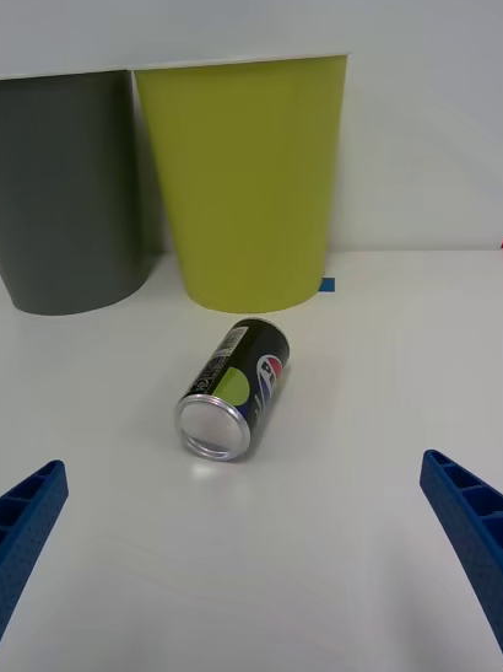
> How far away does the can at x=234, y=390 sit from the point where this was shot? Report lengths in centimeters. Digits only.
30.6
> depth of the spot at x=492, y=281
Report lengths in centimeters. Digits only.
53.7
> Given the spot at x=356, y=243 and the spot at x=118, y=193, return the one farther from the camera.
spot at x=356, y=243
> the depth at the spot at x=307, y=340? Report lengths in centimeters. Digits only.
44.7
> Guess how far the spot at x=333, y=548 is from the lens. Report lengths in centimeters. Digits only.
26.0
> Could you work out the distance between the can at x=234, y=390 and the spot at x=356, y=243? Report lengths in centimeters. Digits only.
38.9
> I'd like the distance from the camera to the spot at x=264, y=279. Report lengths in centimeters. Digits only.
47.7
